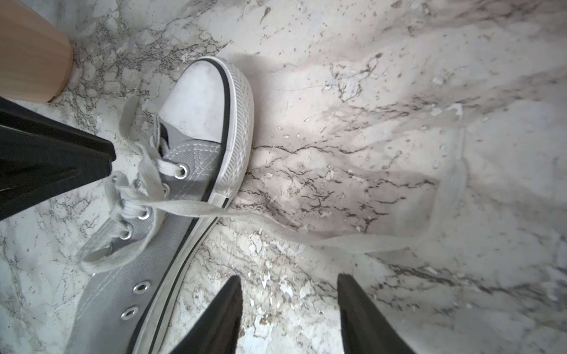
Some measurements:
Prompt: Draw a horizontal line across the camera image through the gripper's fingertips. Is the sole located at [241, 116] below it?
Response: no

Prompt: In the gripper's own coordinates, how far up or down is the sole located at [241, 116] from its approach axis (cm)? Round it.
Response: 6 up

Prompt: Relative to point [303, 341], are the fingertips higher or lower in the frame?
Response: higher

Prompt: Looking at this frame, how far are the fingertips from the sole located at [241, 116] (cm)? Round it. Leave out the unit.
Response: 10

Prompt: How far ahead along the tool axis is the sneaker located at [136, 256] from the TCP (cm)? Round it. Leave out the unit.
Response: 2

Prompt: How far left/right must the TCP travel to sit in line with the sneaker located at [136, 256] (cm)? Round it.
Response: 9 left

